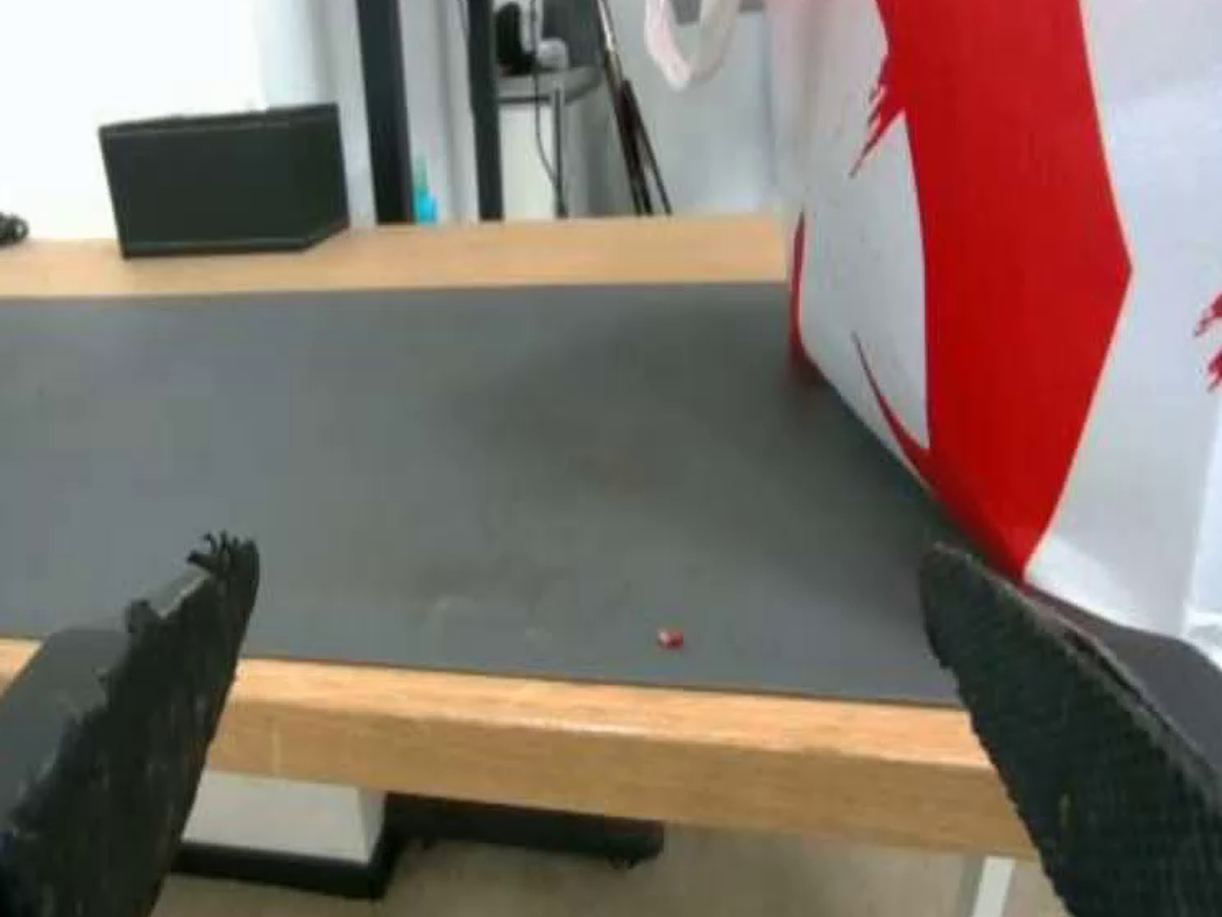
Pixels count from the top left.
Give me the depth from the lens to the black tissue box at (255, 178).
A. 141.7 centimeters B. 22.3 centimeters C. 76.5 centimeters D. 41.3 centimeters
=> C
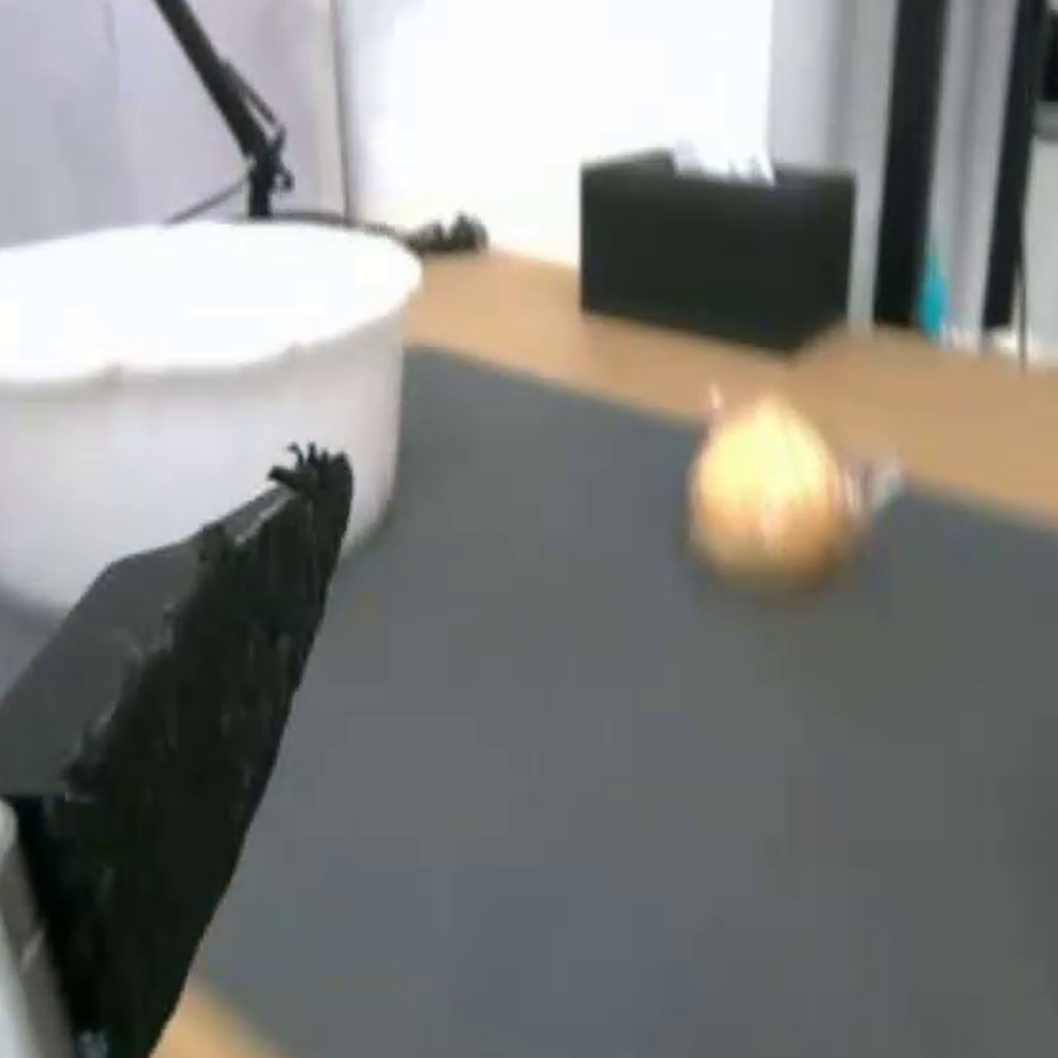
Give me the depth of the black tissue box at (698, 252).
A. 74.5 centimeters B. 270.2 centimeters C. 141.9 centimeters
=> A
